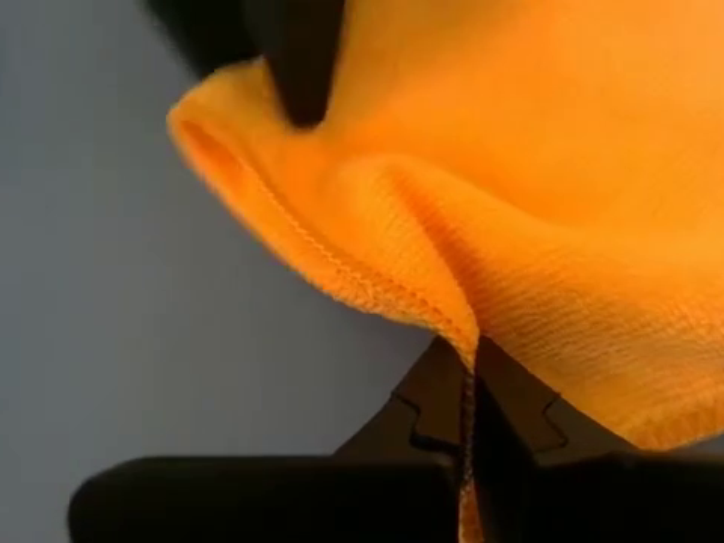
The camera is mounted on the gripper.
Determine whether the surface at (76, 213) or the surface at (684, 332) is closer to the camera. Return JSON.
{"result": "surface at (684, 332)"}

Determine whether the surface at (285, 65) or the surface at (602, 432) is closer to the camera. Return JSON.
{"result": "surface at (602, 432)"}

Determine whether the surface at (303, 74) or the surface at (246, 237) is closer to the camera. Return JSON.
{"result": "surface at (303, 74)"}

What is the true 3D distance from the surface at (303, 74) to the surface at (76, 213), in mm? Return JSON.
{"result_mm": 111}

